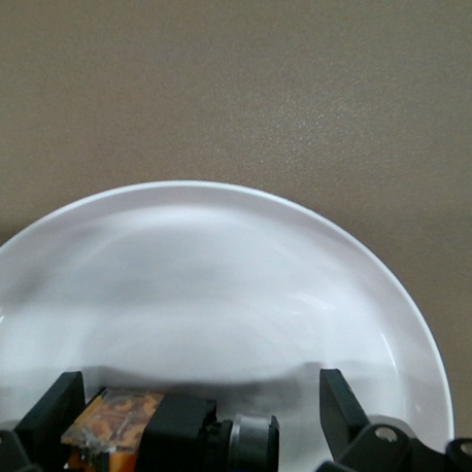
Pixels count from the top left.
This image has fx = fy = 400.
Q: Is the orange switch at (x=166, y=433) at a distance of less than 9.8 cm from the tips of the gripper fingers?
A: Yep
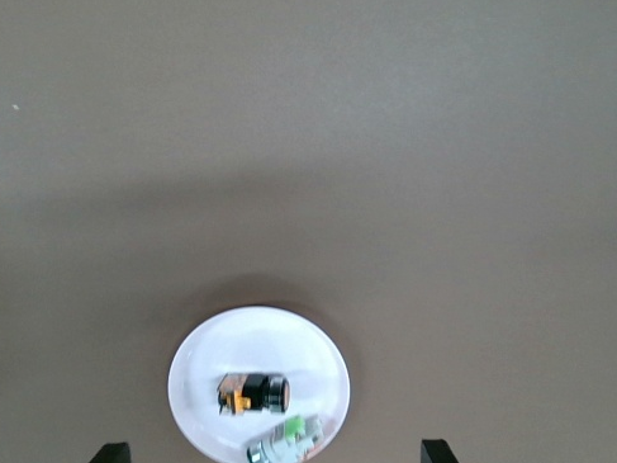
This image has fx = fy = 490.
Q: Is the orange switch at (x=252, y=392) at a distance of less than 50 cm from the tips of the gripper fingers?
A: Yep
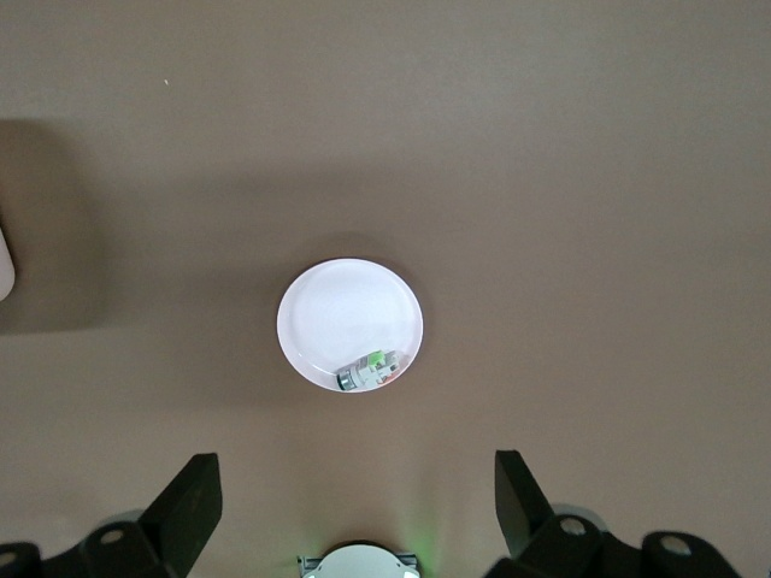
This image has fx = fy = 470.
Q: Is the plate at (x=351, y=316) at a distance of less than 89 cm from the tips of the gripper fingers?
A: Yep
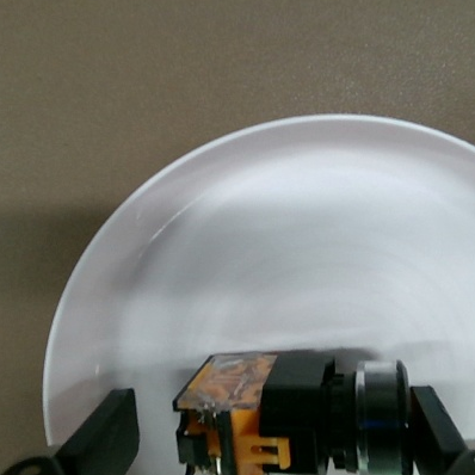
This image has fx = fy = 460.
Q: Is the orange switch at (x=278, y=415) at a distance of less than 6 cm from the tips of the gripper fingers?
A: Yep
